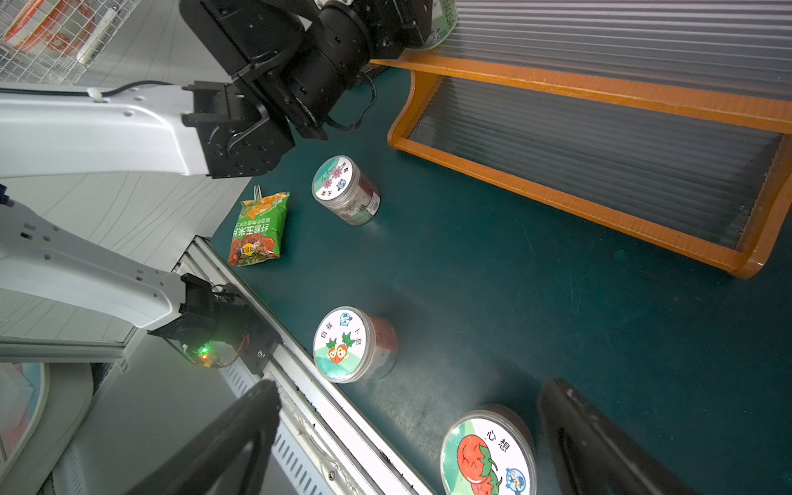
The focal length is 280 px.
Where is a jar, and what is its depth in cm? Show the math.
Position in the image: (345, 189)
Edges: (329, 209), (364, 174)
Span in pixels = √((364 - 329)² + (209 - 174)²) = 49 px
Actual span ≈ 7.8 cm
Depth = focal length · actual span / span in pixels = 280 · 7.8 / 49 = 44.6 cm
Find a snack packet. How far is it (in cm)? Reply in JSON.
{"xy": [262, 215], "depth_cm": 56.3}
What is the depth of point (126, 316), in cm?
35.2
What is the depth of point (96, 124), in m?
0.22
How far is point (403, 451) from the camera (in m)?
0.35
